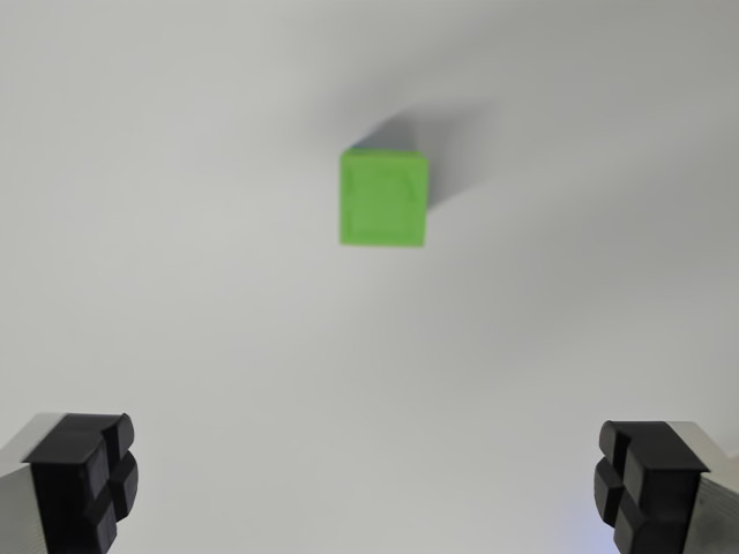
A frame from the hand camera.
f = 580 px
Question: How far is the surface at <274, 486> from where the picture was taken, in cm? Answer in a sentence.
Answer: The camera is separated from the surface at <274, 486> by 54.0 centimeters.

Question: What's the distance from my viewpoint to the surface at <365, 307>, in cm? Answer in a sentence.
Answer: The surface at <365, 307> appears at a camera distance of 48.8 centimeters.

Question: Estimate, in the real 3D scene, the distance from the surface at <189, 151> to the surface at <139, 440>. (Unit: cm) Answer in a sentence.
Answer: The segment joining the surface at <189, 151> and the surface at <139, 440> has a length of 26.2 centimeters.

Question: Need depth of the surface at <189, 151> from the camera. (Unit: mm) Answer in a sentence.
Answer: From where the picture was taken, the surface at <189, 151> is about 451 millimeters away.

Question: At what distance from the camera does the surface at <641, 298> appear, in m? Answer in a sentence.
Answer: Seen from the camera, the surface at <641, 298> lies at a depth of 0.484 meters.

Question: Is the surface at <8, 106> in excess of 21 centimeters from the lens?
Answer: yes

